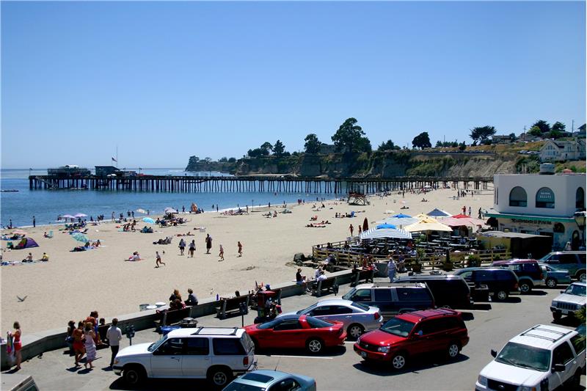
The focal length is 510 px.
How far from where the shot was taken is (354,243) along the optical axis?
87.2ft

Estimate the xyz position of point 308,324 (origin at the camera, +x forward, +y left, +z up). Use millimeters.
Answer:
(11867, -349, -2993)

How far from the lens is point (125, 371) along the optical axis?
396 inches

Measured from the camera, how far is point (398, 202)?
73.6 m

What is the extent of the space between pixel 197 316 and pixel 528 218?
699 inches

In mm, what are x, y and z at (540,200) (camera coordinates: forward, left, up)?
(25016, -12064, -251)

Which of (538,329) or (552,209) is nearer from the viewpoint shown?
(538,329)

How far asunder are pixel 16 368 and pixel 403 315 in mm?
8397

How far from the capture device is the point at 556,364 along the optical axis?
884 cm

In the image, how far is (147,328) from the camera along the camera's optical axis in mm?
13867

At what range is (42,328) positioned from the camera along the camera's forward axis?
1681cm

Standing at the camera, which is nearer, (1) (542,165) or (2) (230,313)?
(2) (230,313)

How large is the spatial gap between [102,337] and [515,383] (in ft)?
31.5

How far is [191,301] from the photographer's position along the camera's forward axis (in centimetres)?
1548

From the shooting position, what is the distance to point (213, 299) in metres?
15.9

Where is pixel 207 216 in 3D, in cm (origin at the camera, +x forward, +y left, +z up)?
(6281, 1058, -261)

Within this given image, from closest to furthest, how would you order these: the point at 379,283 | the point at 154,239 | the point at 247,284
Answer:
the point at 379,283 < the point at 247,284 < the point at 154,239

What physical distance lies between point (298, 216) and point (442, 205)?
804 inches

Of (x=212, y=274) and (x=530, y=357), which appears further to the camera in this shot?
(x=212, y=274)

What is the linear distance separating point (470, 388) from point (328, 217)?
47829 millimetres

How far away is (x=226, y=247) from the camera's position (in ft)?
119

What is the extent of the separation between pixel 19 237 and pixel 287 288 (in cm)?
3363

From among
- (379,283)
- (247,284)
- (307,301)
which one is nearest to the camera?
(379,283)
